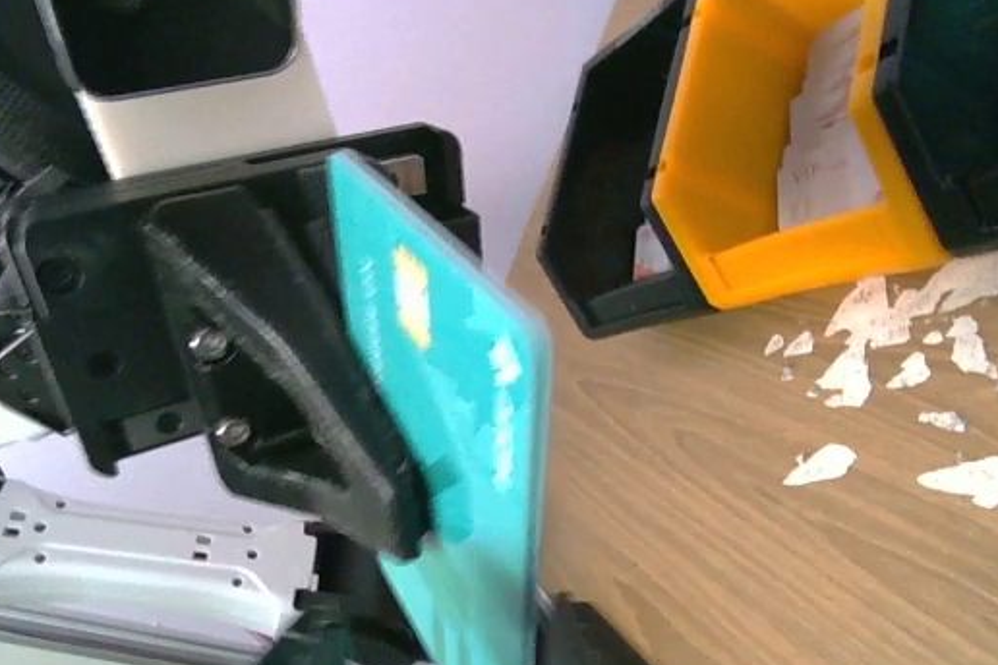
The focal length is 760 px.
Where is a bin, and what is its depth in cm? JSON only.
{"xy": [621, 109], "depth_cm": 50.4}
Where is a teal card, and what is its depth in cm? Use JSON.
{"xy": [453, 352], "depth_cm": 8.7}
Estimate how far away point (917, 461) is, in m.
0.29
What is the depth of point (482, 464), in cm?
8.9
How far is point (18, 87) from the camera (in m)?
0.19
